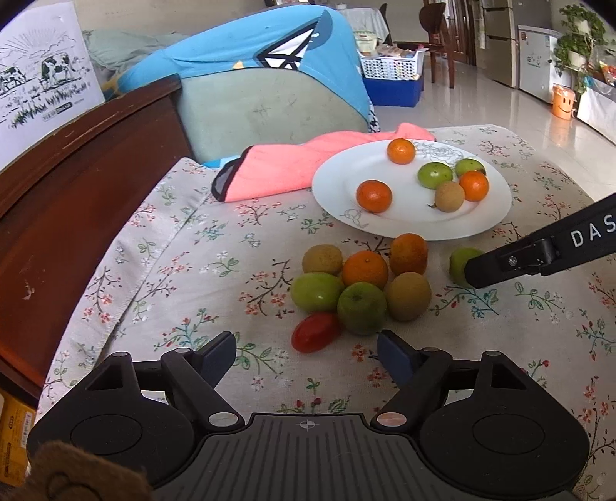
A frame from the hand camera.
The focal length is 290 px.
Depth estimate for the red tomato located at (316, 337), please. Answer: 6.4 inches
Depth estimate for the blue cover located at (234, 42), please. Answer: 13.2 inches
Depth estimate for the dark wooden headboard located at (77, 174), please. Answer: 8.5 inches
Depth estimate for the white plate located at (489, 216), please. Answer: 8.2 inches
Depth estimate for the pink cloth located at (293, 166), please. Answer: 12.7 inches
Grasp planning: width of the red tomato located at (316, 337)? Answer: 0.8 inches
